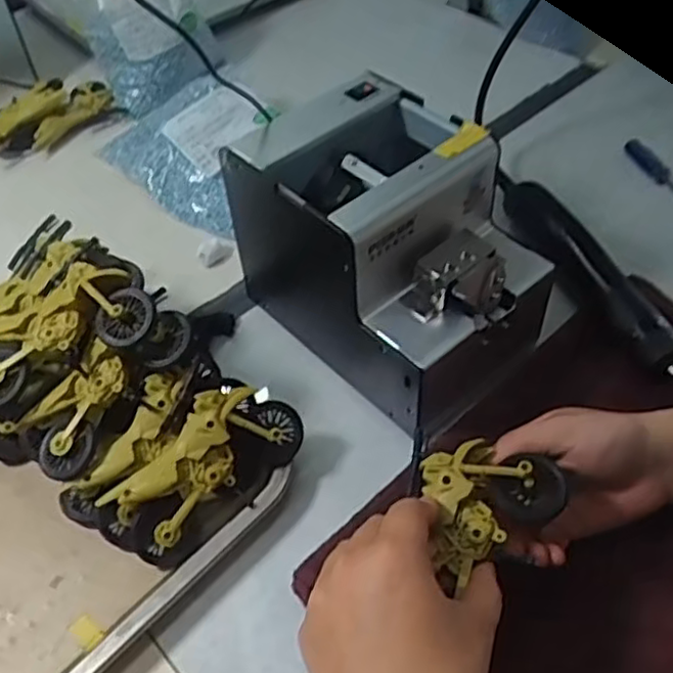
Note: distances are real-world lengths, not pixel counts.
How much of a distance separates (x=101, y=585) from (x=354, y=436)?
174 millimetres

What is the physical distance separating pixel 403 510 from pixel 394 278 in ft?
0.50

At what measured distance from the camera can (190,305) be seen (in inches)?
22.85

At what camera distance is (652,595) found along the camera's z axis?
38.1 cm

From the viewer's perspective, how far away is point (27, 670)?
0.38 meters

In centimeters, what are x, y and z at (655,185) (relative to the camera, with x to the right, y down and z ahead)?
(27.5, -13.0, 61.4)

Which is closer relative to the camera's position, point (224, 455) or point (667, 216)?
point (224, 455)

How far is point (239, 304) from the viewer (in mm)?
540

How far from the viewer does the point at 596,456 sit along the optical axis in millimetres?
367

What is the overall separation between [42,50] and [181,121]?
1.288ft

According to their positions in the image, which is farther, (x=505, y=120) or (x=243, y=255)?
(x=505, y=120)

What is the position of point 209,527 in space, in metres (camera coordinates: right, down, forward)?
(-0.074, 0.112, 0.416)

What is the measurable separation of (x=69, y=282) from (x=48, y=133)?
32.4 cm

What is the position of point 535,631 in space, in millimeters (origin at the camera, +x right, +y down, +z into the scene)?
(105, 155, 375)

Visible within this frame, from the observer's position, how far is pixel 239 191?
449 millimetres

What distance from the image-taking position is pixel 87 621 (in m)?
0.40

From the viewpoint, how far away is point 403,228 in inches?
15.81

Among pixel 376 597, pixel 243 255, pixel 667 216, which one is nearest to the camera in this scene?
pixel 376 597

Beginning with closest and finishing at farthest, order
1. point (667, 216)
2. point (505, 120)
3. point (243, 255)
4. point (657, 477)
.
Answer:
point (657, 477) → point (243, 255) → point (667, 216) → point (505, 120)

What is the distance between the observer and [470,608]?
0.990 ft

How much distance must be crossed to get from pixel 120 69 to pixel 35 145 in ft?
0.37

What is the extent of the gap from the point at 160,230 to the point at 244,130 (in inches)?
4.63
